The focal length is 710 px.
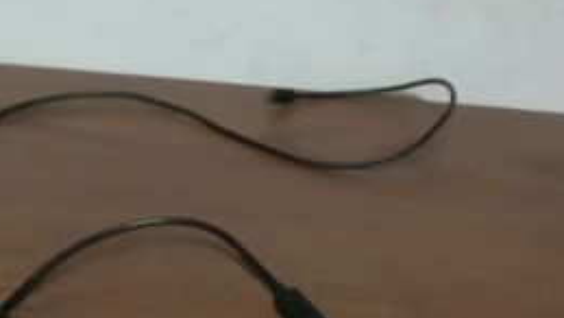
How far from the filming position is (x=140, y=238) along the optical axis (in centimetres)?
41.4

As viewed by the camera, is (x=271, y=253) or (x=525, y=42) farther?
(x=525, y=42)

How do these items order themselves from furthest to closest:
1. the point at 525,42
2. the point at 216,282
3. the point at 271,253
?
the point at 525,42 → the point at 271,253 → the point at 216,282

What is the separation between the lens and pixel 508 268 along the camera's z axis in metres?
0.406

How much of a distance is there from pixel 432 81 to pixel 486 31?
0.060 metres

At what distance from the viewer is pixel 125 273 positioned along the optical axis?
38.4cm

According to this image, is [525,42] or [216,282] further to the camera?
[525,42]

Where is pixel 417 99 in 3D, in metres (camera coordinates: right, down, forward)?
(0.117, -0.051, 0.613)

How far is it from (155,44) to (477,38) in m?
0.269

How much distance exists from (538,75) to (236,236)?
32.0 cm

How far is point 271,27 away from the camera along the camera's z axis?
595mm

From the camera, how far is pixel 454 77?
0.600 m

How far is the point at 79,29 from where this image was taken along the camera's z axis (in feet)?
2.005

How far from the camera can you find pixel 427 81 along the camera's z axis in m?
0.602

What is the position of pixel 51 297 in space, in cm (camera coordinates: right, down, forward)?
(-11.7, 7.1, 36.3)

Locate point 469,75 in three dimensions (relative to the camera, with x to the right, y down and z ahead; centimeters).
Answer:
(15.9, -7.1, 59.9)

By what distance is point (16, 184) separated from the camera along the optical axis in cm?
45.8

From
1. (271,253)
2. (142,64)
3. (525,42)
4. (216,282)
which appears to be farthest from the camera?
(142,64)

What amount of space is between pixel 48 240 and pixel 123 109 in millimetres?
180

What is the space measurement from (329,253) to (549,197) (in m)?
0.175

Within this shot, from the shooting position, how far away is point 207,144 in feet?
1.710

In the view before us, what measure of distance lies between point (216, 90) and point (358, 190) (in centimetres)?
18.4

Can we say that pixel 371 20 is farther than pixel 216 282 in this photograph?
Yes
